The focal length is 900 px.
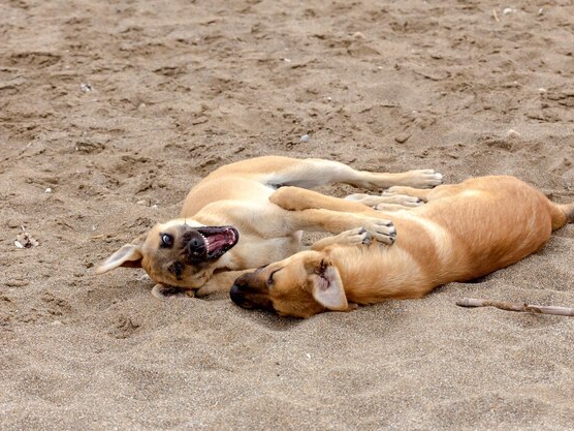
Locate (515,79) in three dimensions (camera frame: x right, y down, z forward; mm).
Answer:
(2076, -1237, 8181)

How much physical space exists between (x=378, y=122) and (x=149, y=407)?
431cm

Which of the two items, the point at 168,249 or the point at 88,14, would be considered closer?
the point at 168,249

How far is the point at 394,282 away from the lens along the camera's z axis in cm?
493

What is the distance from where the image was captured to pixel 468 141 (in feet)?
23.6

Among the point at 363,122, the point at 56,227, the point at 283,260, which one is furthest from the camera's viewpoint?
the point at 363,122

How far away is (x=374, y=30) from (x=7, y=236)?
4.85 meters

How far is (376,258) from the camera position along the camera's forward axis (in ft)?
16.4

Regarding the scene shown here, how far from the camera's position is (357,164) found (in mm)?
7098

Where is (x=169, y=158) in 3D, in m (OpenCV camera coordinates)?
(-0.96, -0.47, 7.43)

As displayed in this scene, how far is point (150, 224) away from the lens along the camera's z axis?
21.2ft

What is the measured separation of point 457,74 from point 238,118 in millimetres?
2078

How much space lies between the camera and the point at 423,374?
13.2 ft

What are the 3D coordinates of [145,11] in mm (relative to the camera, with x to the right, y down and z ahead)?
(-1643, -2354, 10494)

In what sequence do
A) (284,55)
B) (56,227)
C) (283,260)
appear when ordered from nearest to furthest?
(283,260) < (56,227) < (284,55)

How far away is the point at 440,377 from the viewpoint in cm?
397

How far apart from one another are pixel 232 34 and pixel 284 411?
6592mm

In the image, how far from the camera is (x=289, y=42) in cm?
942

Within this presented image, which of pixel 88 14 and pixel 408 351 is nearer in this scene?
pixel 408 351

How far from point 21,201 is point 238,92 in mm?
2504

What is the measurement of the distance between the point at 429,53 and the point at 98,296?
470 centimetres

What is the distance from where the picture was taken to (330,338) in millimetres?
4591

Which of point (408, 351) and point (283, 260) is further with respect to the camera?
point (283, 260)
